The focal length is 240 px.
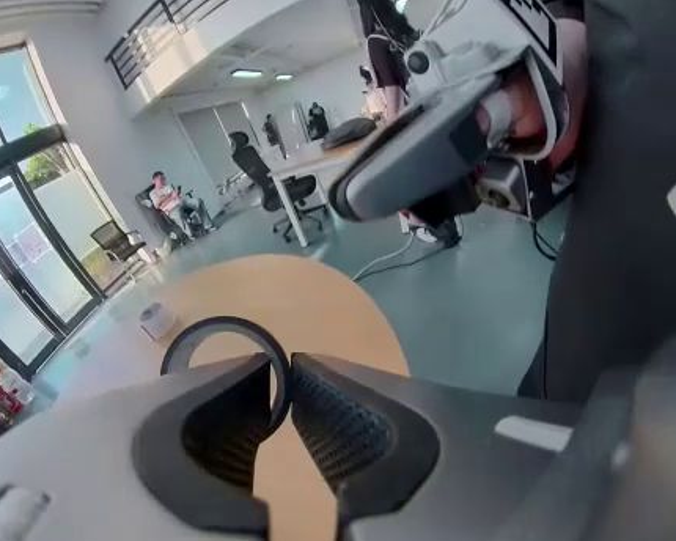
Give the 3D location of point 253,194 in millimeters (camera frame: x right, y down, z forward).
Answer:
(-1875, -1746, 4970)

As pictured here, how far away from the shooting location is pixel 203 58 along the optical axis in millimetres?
2113

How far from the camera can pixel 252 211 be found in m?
3.787

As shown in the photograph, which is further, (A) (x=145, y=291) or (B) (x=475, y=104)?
(A) (x=145, y=291)

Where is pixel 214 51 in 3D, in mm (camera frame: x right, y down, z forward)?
(-1469, -2924, 2067)

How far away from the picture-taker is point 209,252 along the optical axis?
2895mm

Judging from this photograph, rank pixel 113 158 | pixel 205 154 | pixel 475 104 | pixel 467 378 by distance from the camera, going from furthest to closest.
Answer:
pixel 205 154 > pixel 113 158 > pixel 467 378 > pixel 475 104

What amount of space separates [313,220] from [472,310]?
187.9 cm

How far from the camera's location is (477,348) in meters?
1.229

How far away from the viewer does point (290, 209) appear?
1.959m

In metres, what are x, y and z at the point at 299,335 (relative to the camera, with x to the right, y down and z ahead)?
(-0.076, 0.136, 0.484)

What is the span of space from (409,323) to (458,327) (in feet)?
0.915

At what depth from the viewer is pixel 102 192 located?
231.1 centimetres

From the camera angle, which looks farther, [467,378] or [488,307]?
[488,307]

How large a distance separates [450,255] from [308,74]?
5.831 m

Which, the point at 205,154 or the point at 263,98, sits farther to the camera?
the point at 263,98

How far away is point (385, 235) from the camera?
217.6 centimetres

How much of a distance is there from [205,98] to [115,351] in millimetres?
6073

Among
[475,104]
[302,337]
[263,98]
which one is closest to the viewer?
[475,104]

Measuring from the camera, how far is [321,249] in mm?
2250

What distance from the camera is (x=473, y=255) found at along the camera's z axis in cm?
172.0

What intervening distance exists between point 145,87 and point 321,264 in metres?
4.356

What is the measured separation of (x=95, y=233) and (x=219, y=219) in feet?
7.182
